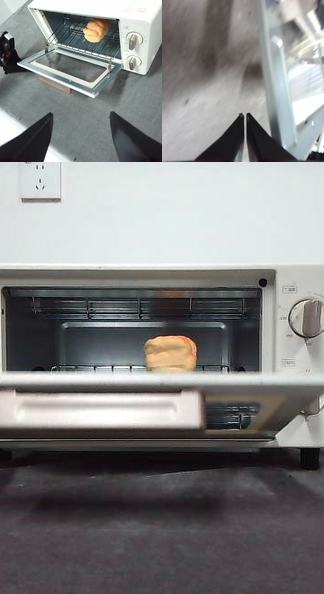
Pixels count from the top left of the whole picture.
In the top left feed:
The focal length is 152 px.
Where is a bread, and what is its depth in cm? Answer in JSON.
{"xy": [96, 29], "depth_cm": 41.2}
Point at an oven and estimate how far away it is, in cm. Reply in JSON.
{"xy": [152, 20], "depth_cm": 29.0}
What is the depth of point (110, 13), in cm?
33.0
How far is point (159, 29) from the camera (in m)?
0.367
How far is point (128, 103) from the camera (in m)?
0.420
